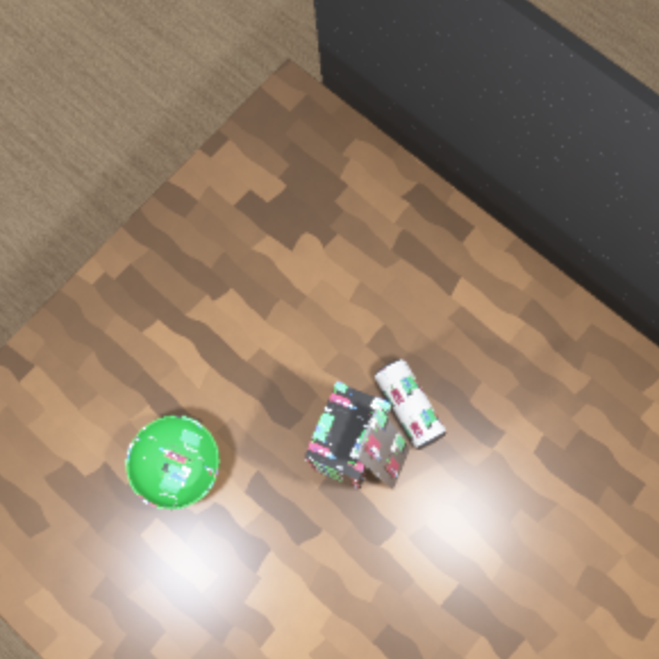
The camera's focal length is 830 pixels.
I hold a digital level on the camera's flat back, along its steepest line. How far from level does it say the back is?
15 degrees
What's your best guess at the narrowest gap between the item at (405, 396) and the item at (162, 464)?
25.8 cm
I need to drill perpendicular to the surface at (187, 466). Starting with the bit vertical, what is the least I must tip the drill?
1 degree
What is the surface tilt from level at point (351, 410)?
0 degrees
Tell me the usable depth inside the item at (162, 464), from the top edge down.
4.9 cm
